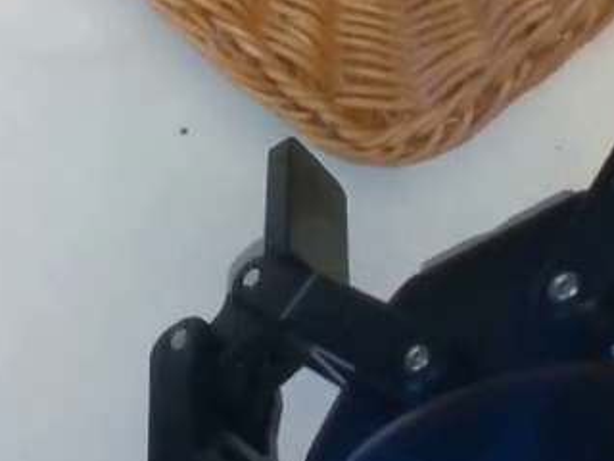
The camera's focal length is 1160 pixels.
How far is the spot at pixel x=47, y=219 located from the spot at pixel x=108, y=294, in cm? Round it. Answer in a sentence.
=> In the real scene, the spot at pixel x=47, y=219 and the spot at pixel x=108, y=294 are separated by 4 cm, point to point.
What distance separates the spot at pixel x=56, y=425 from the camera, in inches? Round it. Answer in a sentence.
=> The distance from the camera to the spot at pixel x=56, y=425 is 19 in.
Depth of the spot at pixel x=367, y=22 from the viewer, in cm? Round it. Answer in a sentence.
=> The spot at pixel x=367, y=22 is at a depth of 36 cm.
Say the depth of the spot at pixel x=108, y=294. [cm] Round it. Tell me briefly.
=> The depth of the spot at pixel x=108, y=294 is 45 cm.
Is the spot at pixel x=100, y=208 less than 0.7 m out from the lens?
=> Yes.
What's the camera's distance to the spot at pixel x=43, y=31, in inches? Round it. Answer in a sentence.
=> Along the camera's viewing axis, the spot at pixel x=43, y=31 is 16 in out.
